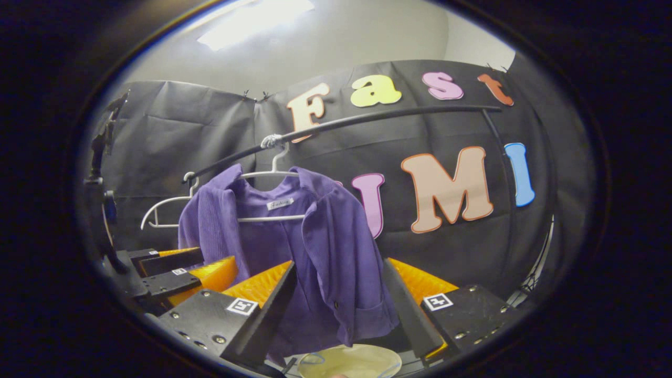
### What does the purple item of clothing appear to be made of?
It appears to be made of a soft woven fabric, possibly corduroy.

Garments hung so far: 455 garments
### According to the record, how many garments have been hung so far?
455 garments

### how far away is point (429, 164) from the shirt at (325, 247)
0.460 metres

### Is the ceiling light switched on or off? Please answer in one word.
On

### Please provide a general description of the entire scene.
A garment hangs from a dark rail in front of a black backdrop decorated with large colourful letters. Black and orange gripper fingers extend into the lower part of the view, and a pale rounded object is partly visible at the bottom. A bright light is mounted on the ceiling above.

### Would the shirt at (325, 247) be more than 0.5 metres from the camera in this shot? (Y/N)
N

